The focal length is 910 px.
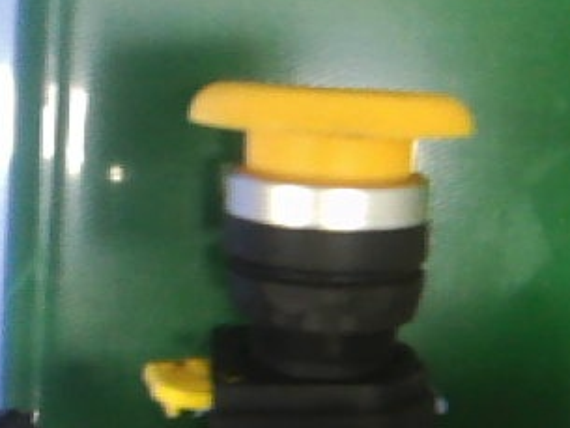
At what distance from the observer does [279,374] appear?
4.92 inches

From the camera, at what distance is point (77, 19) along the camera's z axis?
146 mm

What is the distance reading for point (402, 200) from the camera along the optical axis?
0.390 ft

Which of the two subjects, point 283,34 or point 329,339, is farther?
point 283,34

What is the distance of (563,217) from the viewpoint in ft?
0.510

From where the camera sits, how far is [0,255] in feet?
0.666

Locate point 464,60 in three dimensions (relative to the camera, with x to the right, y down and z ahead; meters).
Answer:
(0.030, -0.026, 0.153)

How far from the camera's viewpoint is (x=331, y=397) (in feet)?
0.398

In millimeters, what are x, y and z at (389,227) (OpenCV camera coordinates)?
(14, 2, 118)

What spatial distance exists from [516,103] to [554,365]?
4.6 centimetres

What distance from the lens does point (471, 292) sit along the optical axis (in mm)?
154

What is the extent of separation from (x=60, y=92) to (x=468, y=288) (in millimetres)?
73

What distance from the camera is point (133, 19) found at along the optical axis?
0.479 feet

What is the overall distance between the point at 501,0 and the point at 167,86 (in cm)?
5.7

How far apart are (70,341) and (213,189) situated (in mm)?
33

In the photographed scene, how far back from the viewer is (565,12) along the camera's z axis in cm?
15.4

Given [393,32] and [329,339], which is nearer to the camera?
[329,339]

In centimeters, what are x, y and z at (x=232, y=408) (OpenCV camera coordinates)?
(-0.7, 2.6, 12.1)

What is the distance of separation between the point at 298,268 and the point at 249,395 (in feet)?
0.060
